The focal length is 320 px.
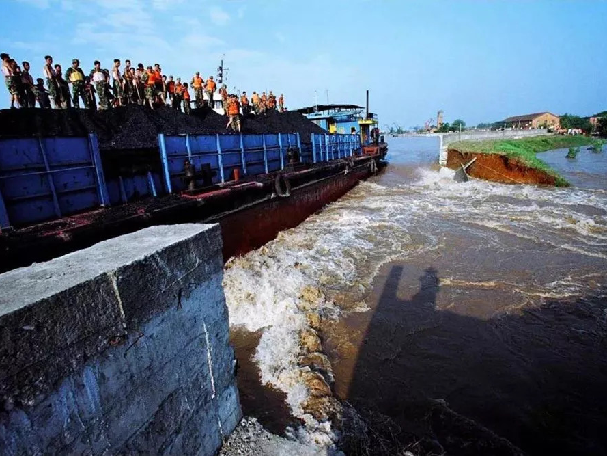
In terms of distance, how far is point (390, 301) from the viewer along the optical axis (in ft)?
19.7

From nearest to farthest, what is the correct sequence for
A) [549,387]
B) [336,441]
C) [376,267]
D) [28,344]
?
[28,344]
[336,441]
[549,387]
[376,267]

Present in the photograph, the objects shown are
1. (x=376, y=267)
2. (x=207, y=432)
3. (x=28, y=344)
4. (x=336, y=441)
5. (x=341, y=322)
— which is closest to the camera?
(x=28, y=344)

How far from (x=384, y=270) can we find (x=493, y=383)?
3.56m

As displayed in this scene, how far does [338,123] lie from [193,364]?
29.2 meters

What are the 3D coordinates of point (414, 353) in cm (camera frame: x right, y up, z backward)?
(157, -179, -457)

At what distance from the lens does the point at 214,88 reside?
56.1 feet

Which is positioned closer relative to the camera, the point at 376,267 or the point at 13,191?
the point at 13,191

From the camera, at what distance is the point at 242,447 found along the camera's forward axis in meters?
2.71

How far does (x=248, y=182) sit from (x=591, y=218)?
36.5 ft

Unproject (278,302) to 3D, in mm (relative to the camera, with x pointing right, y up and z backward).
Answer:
(-455, -1333, -5768)

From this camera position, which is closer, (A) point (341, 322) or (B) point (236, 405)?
(B) point (236, 405)

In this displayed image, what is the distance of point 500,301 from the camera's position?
5.75 m

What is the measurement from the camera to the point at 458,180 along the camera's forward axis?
20.0m

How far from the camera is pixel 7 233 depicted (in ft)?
14.8

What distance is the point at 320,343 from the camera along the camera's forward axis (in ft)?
15.6

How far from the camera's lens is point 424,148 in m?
53.5

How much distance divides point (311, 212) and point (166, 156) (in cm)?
629

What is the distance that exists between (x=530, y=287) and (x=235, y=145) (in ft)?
26.1

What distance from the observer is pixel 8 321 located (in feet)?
4.33

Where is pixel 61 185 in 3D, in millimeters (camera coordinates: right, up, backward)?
(-4008, 701, -5332)

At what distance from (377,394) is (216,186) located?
601 centimetres

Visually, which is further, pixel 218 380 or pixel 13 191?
pixel 13 191
